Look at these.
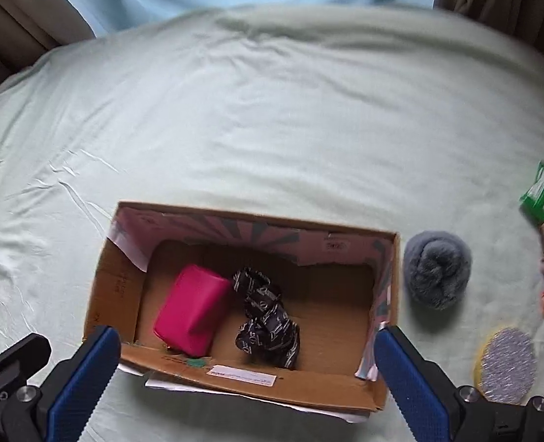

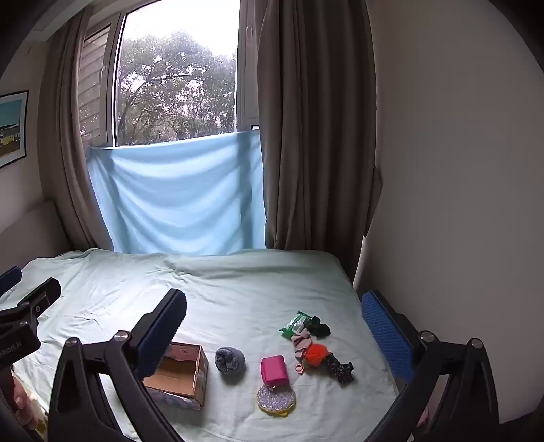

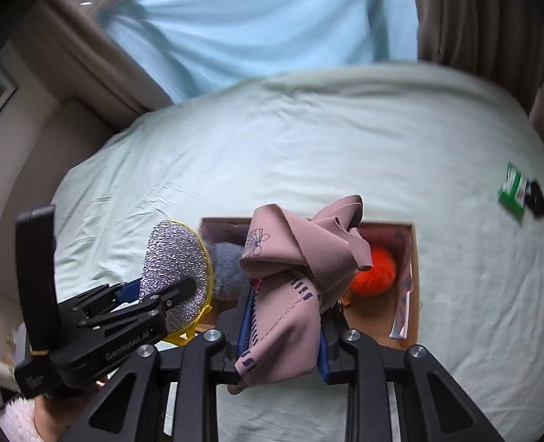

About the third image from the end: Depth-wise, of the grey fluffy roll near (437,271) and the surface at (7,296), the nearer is the grey fluffy roll near (437,271).
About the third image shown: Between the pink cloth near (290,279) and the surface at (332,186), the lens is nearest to the pink cloth near (290,279).
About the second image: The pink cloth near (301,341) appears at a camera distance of 55.3 cm.
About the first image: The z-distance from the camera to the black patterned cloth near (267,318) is 31.1 cm.
